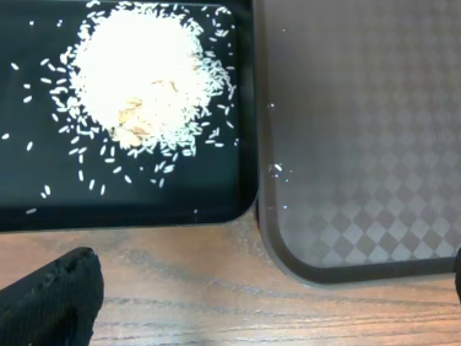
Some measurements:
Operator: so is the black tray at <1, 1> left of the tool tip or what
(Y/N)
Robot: Y
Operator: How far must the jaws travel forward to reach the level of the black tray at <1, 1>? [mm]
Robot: 239 mm
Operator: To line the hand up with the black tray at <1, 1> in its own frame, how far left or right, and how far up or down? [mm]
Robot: left 208 mm / up 25 mm
